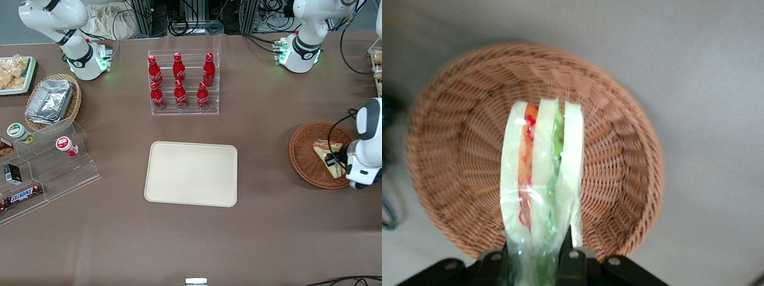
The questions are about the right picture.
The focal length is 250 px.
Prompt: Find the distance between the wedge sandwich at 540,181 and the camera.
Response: 5.0 in

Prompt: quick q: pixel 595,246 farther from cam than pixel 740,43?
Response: Yes

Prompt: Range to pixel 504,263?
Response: 4.2 in

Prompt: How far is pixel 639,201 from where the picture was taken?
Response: 11.0 in

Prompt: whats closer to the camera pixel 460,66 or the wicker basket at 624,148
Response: Pixel 460,66

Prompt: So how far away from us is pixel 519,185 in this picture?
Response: 5.0 in

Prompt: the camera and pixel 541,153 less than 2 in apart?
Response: No

